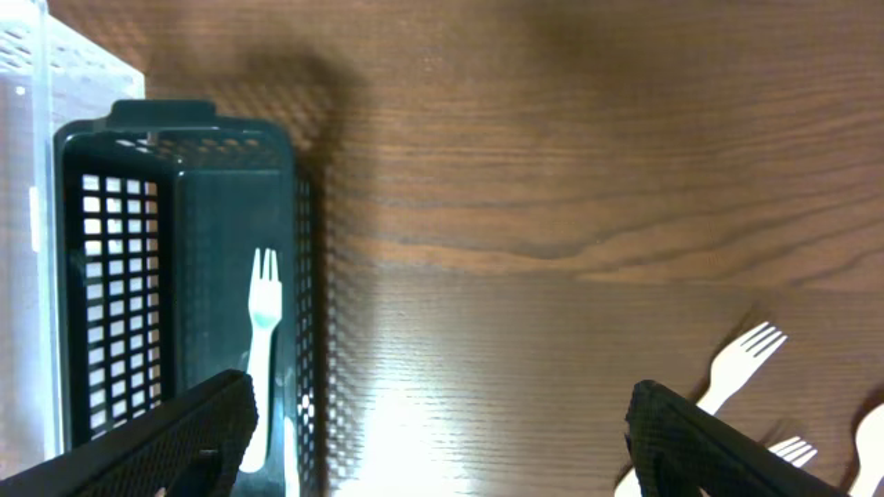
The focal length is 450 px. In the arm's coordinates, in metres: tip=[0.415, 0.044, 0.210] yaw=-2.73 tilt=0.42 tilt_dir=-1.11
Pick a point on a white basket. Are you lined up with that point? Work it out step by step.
White basket: at (65, 78)
Where the gripper would land: (446, 294)
Offset right in the picture ≈ -0.206 m
Offset up in the picture ≈ 0.124 m
Picture right, in the arm's axes = (cos(yaw), sin(yaw)) = (cos(-2.73), sin(-2.73)) = (-0.916, -0.400)
Picture up, in the arm's axes = (-sin(yaw), cos(yaw)) = (0.400, -0.916)
Move = offset right × picture right + offset up × picture up = -0.206 × (-0.916, -0.400) + 0.124 × (0.400, -0.916) = (0.238, -0.031) m
Target = tip + move = (0.415, 0.044) + (0.238, -0.031) = (0.653, 0.013) m
Length of the move = √(0.238² + (-0.031)²) = 0.240 m
Lined up (within 0.02 m)? 0.240 ≥ 0.02, so no
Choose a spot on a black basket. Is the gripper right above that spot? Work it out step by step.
Black basket: at (183, 188)
Where the gripper would land: (446, 294)
Offset right in the picture ≈ -0.185 m
Offset up in the picture ≈ 0.073 m
Picture right, in the arm's axes = (cos(yaw), sin(yaw)) = (cos(-2.73), sin(-2.73)) = (-0.916, -0.400)
Picture up, in the arm's axes = (-sin(yaw), cos(yaw)) = (0.400, -0.916)
Move = offset right × picture right + offset up × picture up = -0.185 × (-0.916, -0.400) + 0.073 × (0.400, -0.916) = (0.199, 0.007) m
Target = tip + move = (0.415, 0.044) + (0.199, 0.007) = (0.614, 0.051) m
Length of the move = √(0.199² + 0.007²) = 0.199 m
Lined up (within 0.02 m)? 0.199 ≥ 0.02, so no
